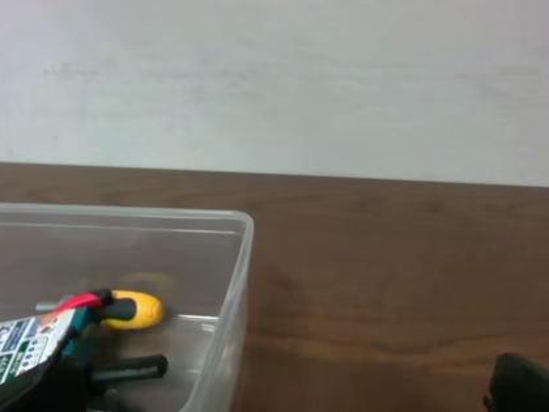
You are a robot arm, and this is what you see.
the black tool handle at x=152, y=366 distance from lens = 27.6 centimetres
